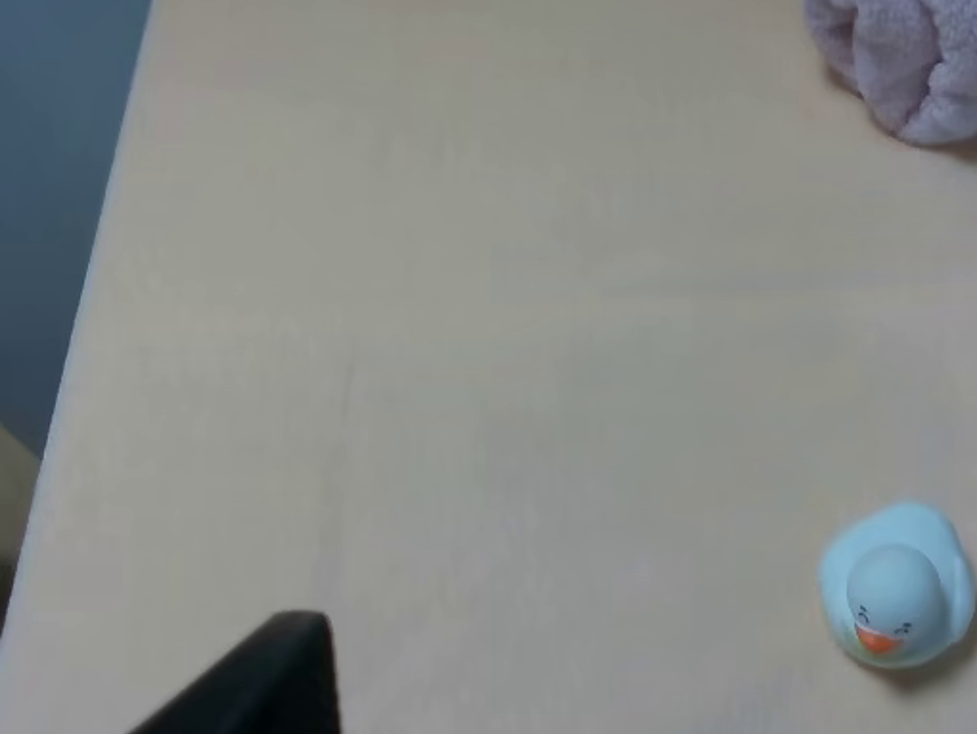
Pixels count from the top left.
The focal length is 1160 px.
A crop window starts centred on the image; to bring it closer to the duck, should it slide right or left? Right.
In a horizontally flipped print of this photo, which half, left or right, should you tell a friend to check for the duck? Left.
